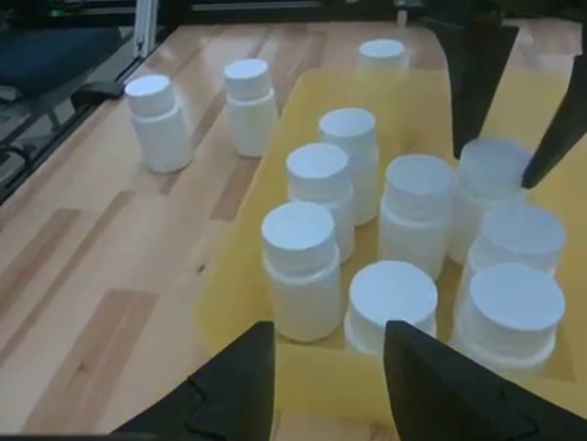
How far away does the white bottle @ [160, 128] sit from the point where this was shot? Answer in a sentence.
The depth is 0.376 m.
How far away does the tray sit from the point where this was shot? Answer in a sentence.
The depth is 0.205 m.
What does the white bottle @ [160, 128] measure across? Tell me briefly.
0.039 m
